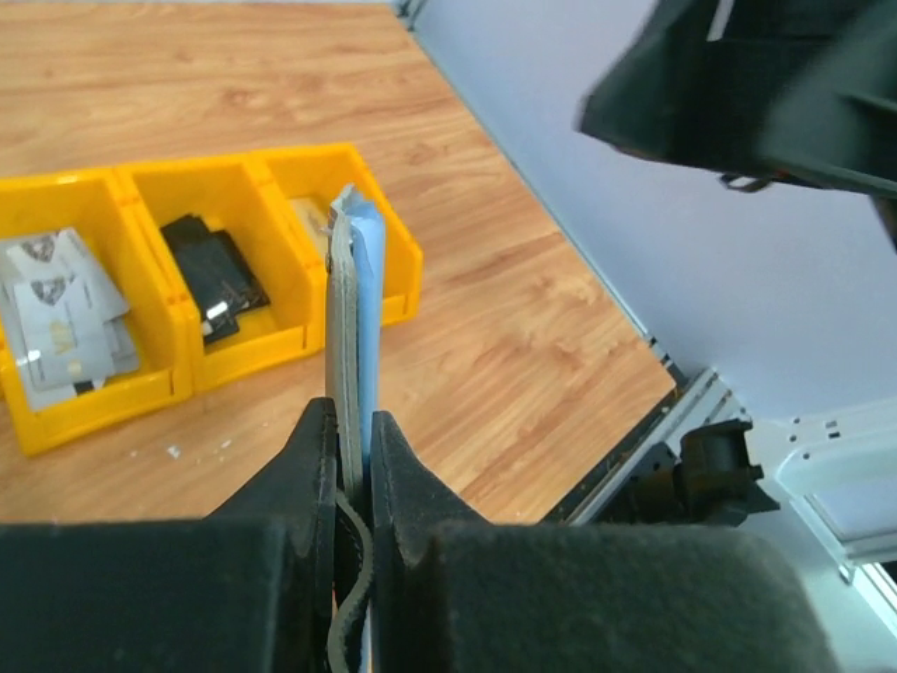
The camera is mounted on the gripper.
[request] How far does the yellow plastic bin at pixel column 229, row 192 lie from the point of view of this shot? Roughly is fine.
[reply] 54 cm
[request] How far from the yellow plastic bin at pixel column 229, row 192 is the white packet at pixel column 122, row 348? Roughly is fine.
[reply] 17 cm
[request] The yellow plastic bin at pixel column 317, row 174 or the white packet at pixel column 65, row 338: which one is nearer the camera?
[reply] The white packet
